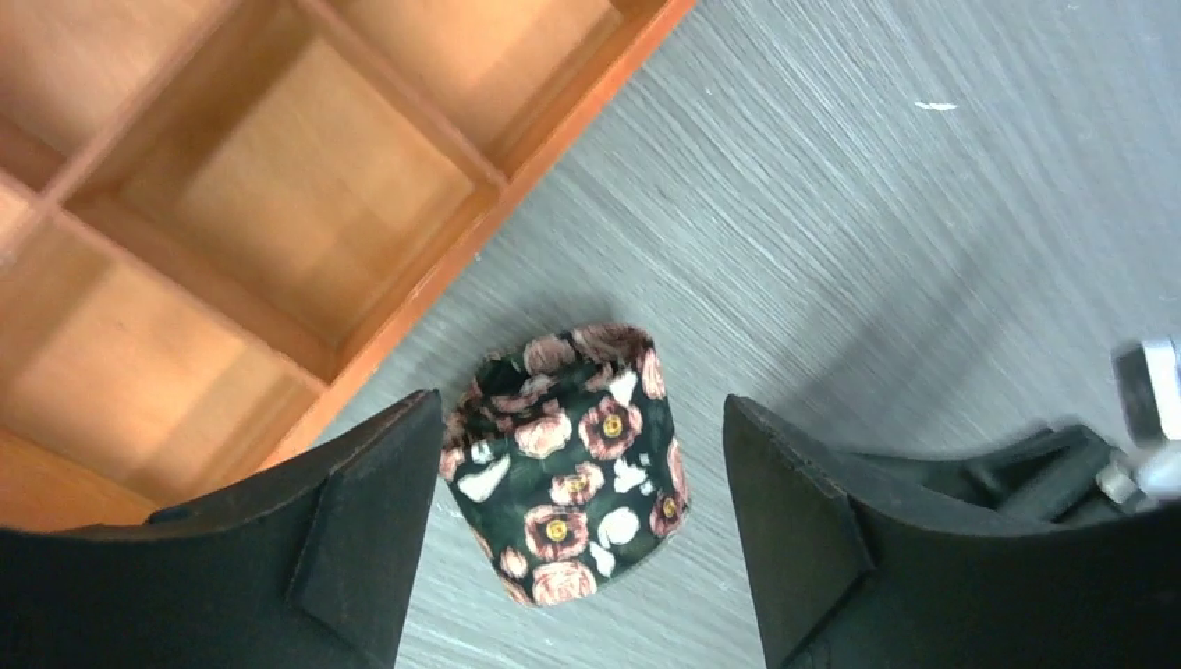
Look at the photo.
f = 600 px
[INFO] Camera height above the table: 23 cm
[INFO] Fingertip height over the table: 10 cm
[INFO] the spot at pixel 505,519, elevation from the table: 5 cm
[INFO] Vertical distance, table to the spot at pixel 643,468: 5 cm
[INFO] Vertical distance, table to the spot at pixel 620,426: 5 cm
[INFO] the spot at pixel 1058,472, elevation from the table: 11 cm
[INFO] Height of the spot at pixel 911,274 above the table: 0 cm
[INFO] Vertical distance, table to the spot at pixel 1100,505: 12 cm
